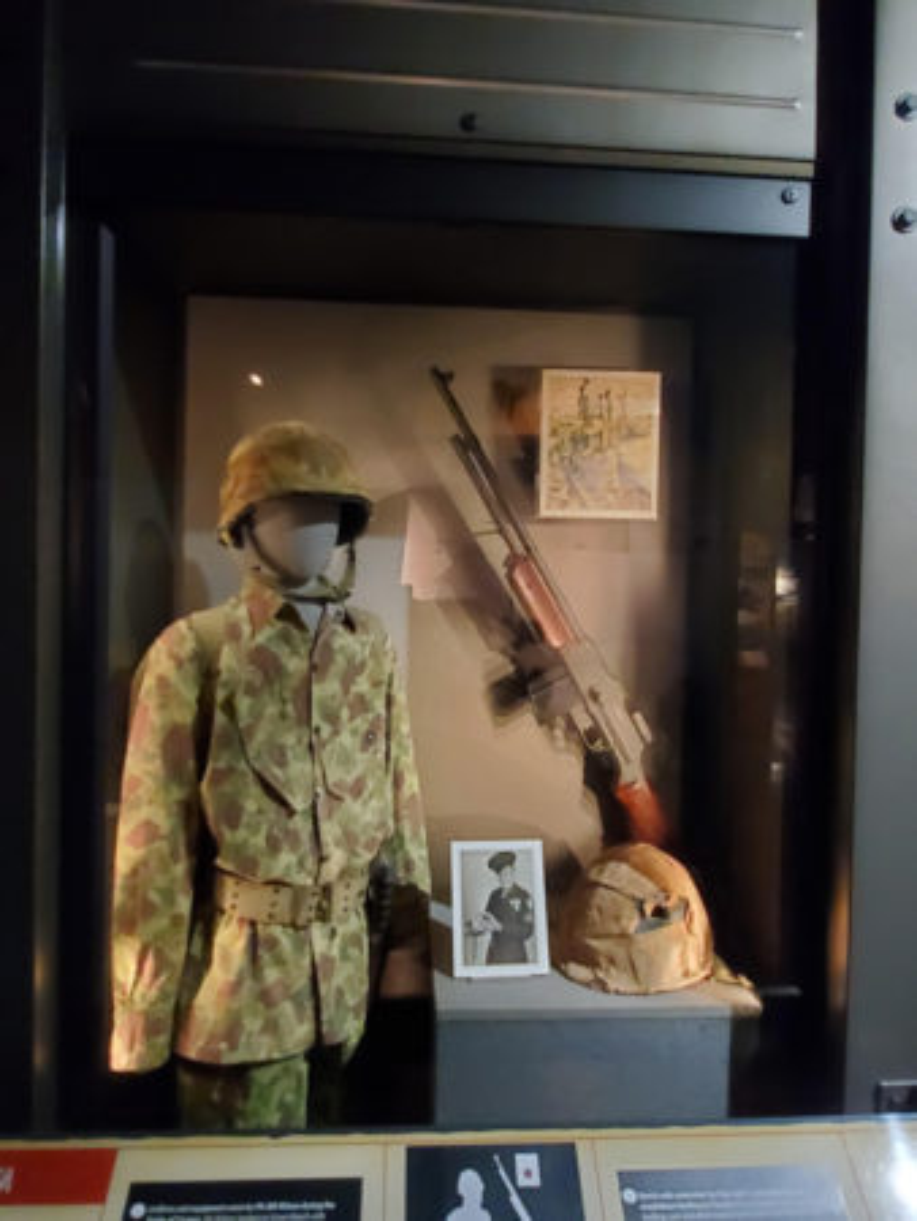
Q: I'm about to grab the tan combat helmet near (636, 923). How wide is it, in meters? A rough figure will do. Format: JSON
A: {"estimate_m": 0.28}
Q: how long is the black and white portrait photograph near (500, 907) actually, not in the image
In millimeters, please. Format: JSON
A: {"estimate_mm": 254}
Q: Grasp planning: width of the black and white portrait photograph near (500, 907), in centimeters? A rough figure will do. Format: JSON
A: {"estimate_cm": 17}
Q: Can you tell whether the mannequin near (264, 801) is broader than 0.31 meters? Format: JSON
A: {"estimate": true}
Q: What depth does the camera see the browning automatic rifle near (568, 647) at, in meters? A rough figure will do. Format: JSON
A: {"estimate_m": 2.48}
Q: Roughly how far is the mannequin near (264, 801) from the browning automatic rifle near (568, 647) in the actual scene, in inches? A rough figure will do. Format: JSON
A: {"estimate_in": 26}
